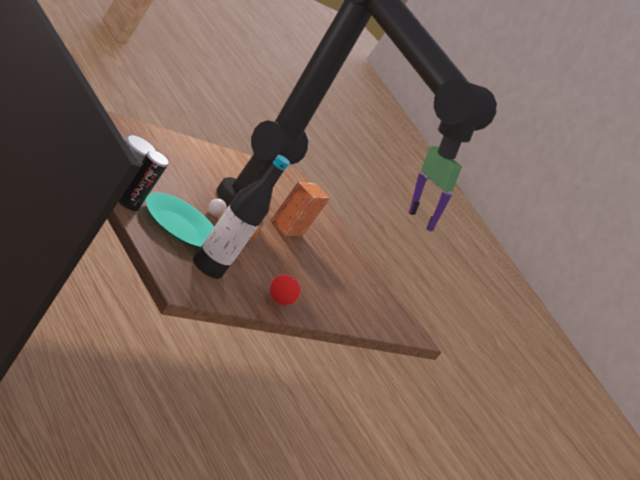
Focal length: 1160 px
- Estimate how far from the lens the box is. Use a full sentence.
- The scene depth at the box is 288 cm.
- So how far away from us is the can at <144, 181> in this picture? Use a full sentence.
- The can at <144, 181> appears at a camera distance of 247 cm.
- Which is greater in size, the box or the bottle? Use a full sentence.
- Between the box and the bottle, the physically larger object is the bottle.
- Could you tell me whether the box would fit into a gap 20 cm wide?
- yes
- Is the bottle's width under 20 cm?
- yes
